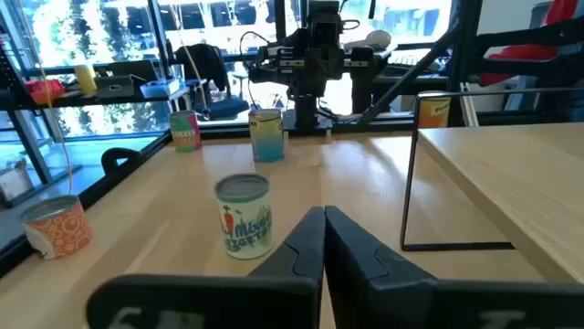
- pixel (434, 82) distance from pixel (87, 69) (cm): 239
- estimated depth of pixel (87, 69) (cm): 215
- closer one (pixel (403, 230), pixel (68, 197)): pixel (403, 230)
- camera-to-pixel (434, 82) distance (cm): 78
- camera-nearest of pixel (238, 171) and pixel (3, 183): pixel (238, 171)
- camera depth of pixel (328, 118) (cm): 79
